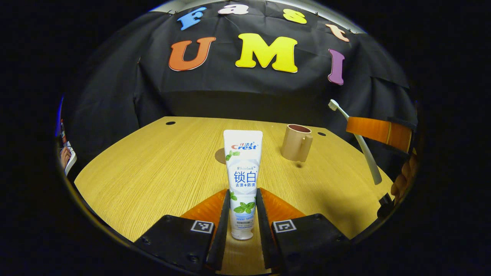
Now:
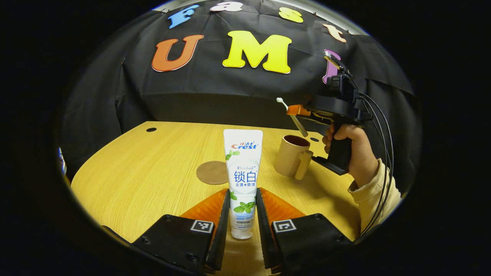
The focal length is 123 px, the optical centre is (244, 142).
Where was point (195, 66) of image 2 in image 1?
[209, 66]
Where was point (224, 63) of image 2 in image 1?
[236, 64]
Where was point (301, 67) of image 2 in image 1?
[307, 66]
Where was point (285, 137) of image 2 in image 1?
[291, 127]
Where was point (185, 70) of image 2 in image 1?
[201, 69]
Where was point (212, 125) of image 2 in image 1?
[227, 120]
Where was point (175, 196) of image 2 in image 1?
[199, 173]
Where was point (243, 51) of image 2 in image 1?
[253, 52]
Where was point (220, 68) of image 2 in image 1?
[233, 68]
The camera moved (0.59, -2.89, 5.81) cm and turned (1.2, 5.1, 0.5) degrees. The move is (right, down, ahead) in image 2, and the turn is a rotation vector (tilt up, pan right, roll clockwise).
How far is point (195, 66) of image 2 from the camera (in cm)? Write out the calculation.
Same point in image 1: (209, 66)
Lens distortion: too large to triangulate
Estimated depth ~ 44.2 cm
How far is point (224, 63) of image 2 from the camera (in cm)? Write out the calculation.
Same point in image 1: (236, 64)
Lens distortion: too large to triangulate
Estimated depth ~ 46.1 cm
